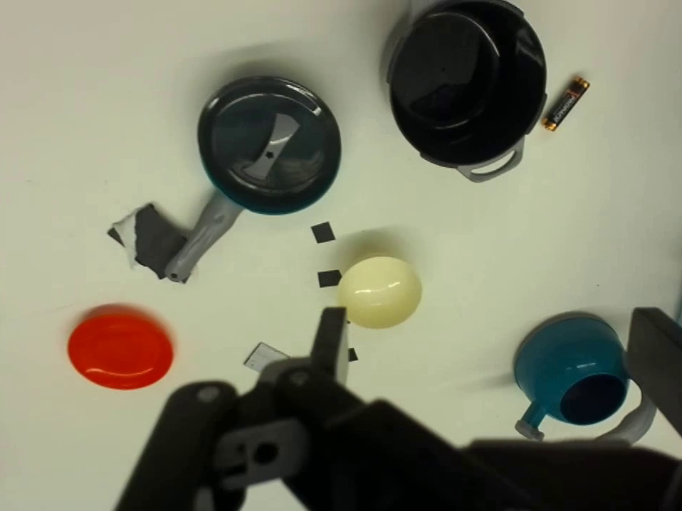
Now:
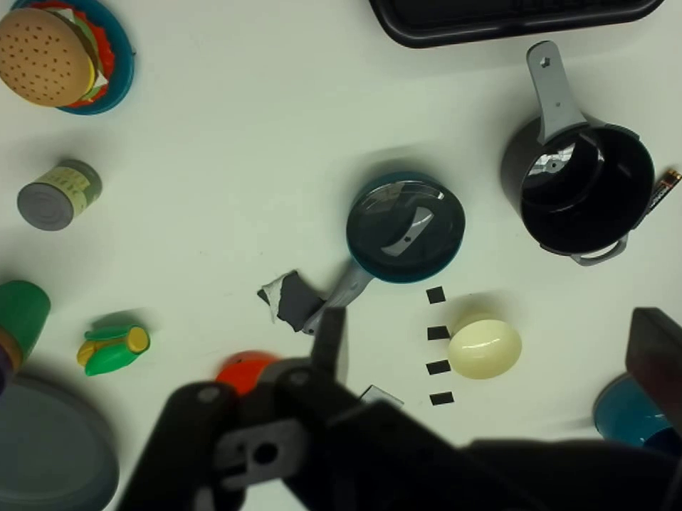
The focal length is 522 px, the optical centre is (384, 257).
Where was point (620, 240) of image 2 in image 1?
[515, 149]
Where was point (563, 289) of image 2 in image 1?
[467, 223]
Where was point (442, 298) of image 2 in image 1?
[331, 237]
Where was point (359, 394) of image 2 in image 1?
[247, 352]
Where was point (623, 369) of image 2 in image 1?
[546, 316]
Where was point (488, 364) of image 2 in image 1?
[388, 312]
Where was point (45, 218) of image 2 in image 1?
out of view
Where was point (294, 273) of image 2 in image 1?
[149, 206]
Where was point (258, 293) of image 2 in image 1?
[109, 232]
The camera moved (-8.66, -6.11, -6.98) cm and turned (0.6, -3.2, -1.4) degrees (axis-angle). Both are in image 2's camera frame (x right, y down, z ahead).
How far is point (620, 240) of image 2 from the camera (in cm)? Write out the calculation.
Same point in image 1: (515, 149)
Lens distortion: small
Without the rotation = (515, 149) rotated by (-0.6, 3.2, 1.4) degrees = (549, 157)
Disparity in y = 157 − 240 = -83 px
Pixels from centre = 157 − 257 = -100 px
Depth = (focal length × move down − pixels from centre × move ahead) ÷ disparity = (522 × (-6.11) − (-100) × (-6.98)) ÷ (-83) = (-3189.42 − 698) ÷ (-83) = -3887.42 ÷ (-83) = 46.8 cm
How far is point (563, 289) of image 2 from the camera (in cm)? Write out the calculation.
Same point in image 1: (467, 223)
Lens distortion: small
Without the rotation = (467, 223) rotated by (-0.6, 3.2, 1.4) degrees = (498, 231)
Disparity in x = 498 − 563 = -65 px
Pixels from centre = 498 − 384 = 114 px
Depth = (focal length × move right − pixels from centre × move ahead) ÷ disparity = (522 × (-8.66) − 114 × (-6.98)) ÷ (-65) = (-4520.52 − (-795.72)) ÷ (-65) = -3724.8 ÷ (-65) = 57.3 cm
